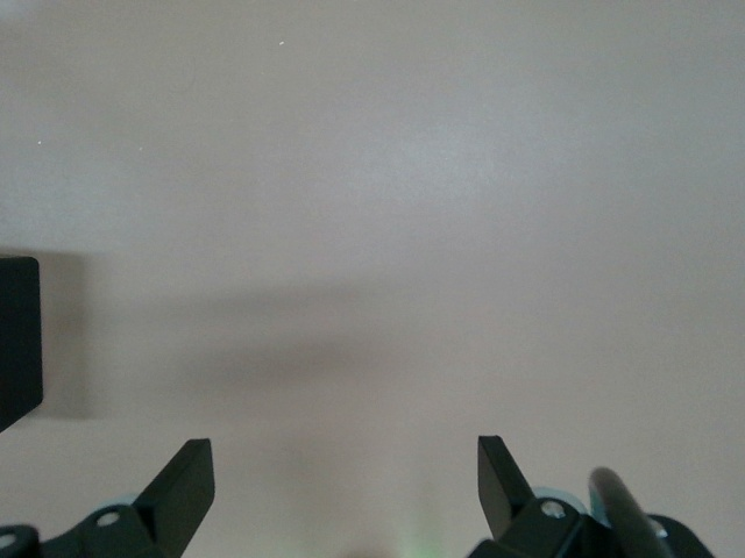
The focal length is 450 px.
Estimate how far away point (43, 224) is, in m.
0.629
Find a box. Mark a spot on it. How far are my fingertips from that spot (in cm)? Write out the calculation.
Where the fingertips would meet: pixel (345, 444), depth ≈ 16.4 cm
Box: pixel (18, 337), depth ≈ 59.1 cm
Forward = object depth - fingertip depth = 59.1 - 16.4 = 42.7 cm
Right of the fingertips ≈ -46.2 cm
Down from the fingertips ≈ 1.6 cm
Straight-line distance = √(forward² + right² + down²) = √(42.7² + (-46.2)² + 1.6²) = 62.9 cm
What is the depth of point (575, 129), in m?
0.610
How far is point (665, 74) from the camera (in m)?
0.599
